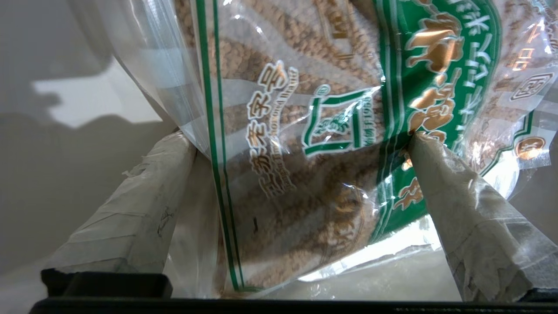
how far away is the spot at pixel (377, 167) from the camera in this shot
A: 15.0 centimeters
B: 9.8 centimeters

A

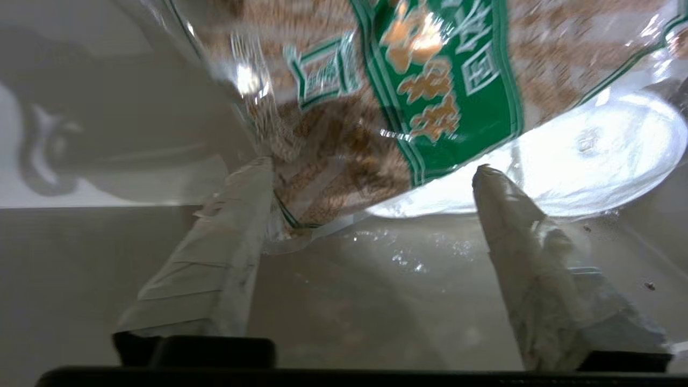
how far away is the spot at pixel (148, 51) from the camera in this shot
A: 2.6 centimeters
B: 4.7 centimeters
C: 8.8 centimeters
D: 16.2 centimeters

D

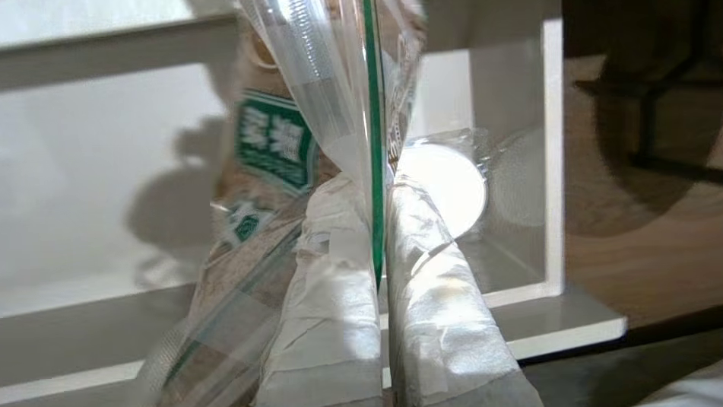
how far away is the spot at pixel (696, 158) from the camera in this shot
A: 59.9 centimeters
B: 110.2 centimeters

B

